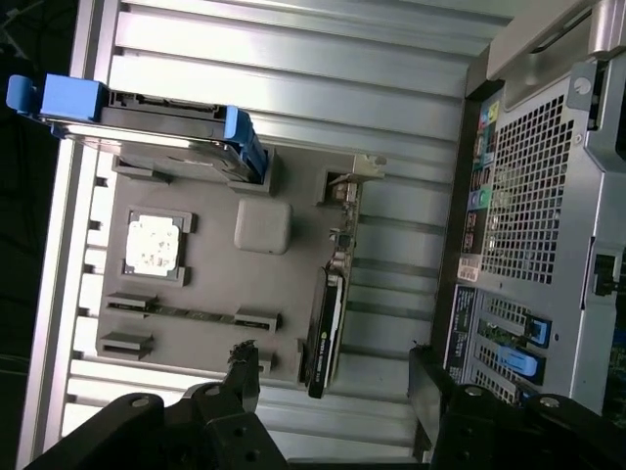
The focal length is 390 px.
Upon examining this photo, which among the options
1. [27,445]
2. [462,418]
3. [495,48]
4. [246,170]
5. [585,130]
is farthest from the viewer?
[27,445]

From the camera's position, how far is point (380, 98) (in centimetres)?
35.1

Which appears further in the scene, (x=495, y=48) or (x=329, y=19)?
(x=329, y=19)

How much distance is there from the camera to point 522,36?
0.251 metres

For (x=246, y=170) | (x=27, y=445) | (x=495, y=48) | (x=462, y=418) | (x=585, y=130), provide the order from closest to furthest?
(x=462, y=418), (x=585, y=130), (x=246, y=170), (x=495, y=48), (x=27, y=445)

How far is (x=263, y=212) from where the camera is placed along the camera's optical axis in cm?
20.5

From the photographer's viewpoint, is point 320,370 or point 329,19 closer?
point 320,370

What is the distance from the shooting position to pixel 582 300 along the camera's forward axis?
18.5cm

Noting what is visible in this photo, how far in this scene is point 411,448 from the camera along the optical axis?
35.6 cm

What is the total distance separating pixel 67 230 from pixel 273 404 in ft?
0.809

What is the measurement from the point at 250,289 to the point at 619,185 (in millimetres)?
270

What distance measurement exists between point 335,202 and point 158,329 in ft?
0.635

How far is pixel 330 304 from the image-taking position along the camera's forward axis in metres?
0.270

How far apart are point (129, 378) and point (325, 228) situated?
227mm

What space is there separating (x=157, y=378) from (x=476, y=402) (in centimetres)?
32.3

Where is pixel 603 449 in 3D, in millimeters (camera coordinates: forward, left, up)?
(81, -62, -45)

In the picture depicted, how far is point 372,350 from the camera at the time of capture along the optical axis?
35.4cm

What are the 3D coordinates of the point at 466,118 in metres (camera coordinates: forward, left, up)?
(0.334, -0.134, 0.106)

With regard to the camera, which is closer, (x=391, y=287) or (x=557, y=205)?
(x=557, y=205)

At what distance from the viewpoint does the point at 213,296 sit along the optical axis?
0.345 meters

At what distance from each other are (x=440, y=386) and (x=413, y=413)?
0.268 meters

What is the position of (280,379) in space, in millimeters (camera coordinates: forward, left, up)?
(347, 29, -126)

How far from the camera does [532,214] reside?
0.786ft
